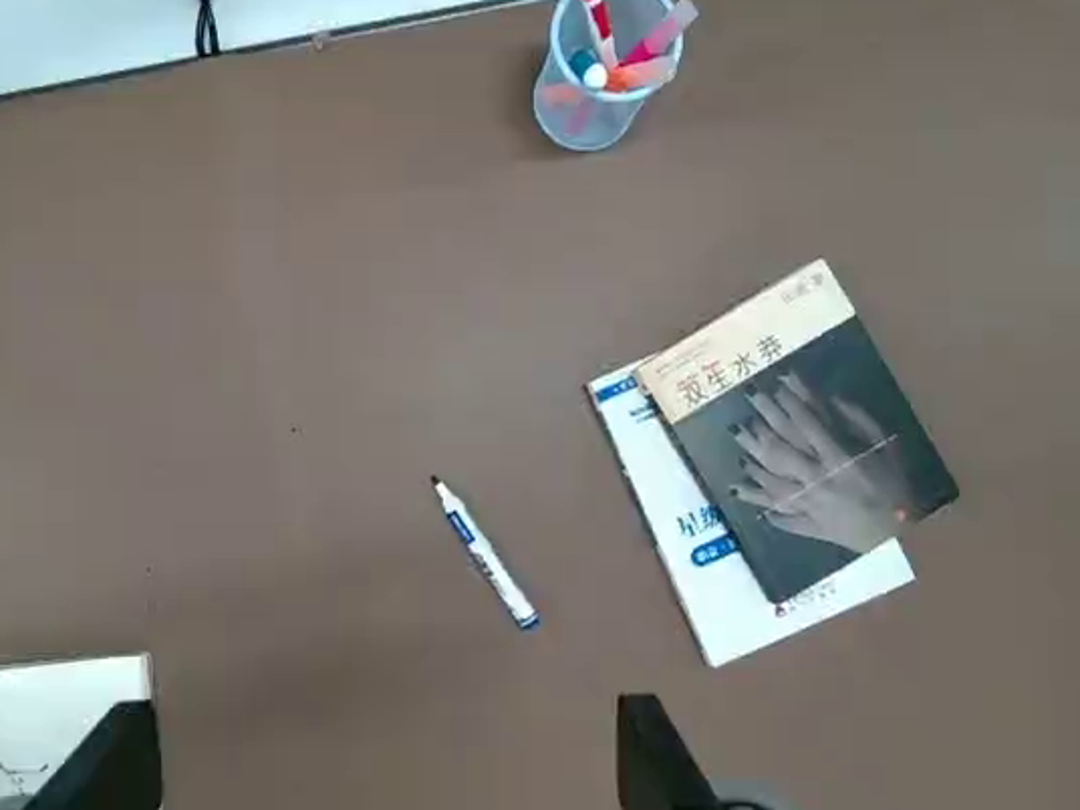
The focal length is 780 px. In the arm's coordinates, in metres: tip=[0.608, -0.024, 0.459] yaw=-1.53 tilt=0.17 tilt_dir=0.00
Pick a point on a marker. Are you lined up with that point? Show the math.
Marker: pixel (482, 553)
Where the gripper would land: (426, 528)
Offset right in the image ≈ 0.043 m
Offset up in the image ≈ -0.019 m
Image right, in the arm's axes = (cos(yaw), sin(yaw)) = (cos(-1.53), sin(-1.53)) = (0.041, -0.999)
Image up, in the arm's axes = (-sin(yaw), cos(yaw)) = (0.999, 0.041)
Move = offset right · image right + offset up · image up = 0.043 · (0.041, -0.999) + (-0.019) · (0.999, 0.041) = (-0.017, -0.044) m
Goal = tip + move = (0.608, -0.024) + (-0.017, -0.044) = (0.591, -0.068) m
Distance to move = √((-0.017)² + (-0.044)²) = 0.047 m
Lined up (within 0.02 m)? 0.047 ≥ 0.02, so no
